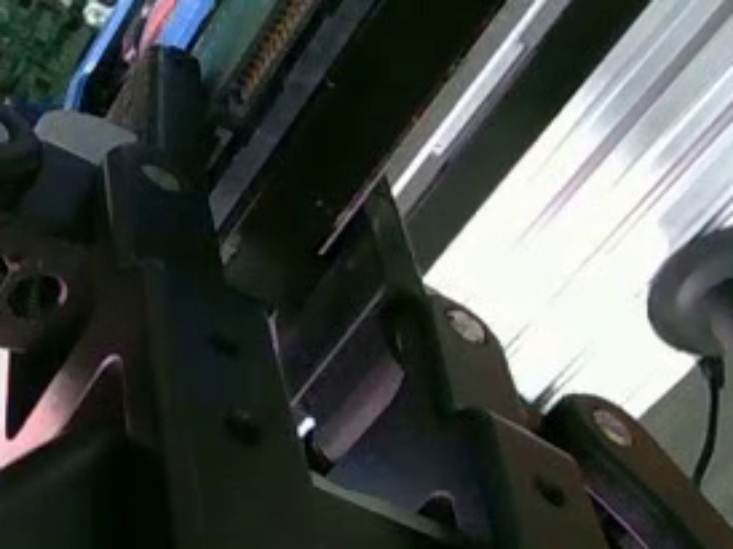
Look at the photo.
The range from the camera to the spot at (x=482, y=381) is 12.0 cm.
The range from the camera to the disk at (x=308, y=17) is 13.3 cm.
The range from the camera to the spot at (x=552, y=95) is 33.9 cm.
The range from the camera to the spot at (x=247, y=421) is 8.6 cm.
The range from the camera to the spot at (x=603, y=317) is 61.8 cm.
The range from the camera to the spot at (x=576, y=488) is 10.4 cm.
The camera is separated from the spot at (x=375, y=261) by 13.7 cm.
